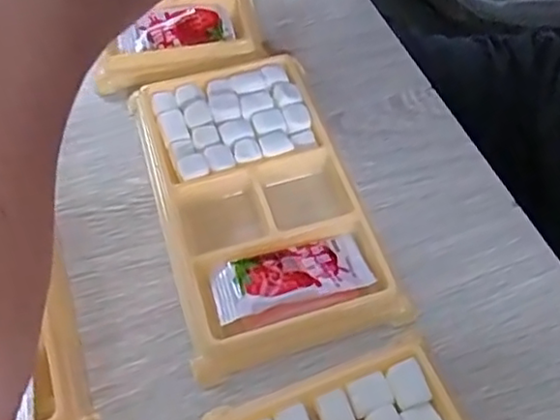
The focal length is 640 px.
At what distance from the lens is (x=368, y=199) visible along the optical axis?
25.6cm

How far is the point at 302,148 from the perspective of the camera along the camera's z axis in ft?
0.84

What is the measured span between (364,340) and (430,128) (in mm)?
105

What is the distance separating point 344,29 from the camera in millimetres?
312

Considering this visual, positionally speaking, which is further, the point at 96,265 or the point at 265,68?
the point at 265,68

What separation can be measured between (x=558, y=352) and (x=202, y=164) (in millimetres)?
148

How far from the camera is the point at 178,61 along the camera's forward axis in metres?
0.29

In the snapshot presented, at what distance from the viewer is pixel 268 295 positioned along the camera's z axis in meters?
0.22

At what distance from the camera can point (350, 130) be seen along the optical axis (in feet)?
0.91

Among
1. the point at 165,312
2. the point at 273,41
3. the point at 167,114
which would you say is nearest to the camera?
the point at 165,312

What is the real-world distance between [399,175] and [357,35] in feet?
0.28

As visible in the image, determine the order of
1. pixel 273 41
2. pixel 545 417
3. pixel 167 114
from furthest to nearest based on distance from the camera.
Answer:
1. pixel 273 41
2. pixel 167 114
3. pixel 545 417

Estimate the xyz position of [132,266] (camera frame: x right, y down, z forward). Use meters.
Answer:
(-0.055, 0.021, 0.242)

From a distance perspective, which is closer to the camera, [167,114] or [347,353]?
[347,353]

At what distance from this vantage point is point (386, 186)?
0.26 m

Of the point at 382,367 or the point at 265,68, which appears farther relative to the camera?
the point at 265,68

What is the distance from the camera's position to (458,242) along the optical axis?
9.63 inches

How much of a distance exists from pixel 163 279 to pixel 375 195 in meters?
0.09

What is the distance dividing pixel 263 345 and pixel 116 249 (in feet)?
0.23

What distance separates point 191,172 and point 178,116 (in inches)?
1.29

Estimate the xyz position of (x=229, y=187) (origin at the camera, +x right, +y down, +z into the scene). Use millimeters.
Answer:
(-20, -9, 254)

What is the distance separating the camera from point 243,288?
22.0 cm

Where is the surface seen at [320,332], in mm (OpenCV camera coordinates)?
(14, 42, 221)
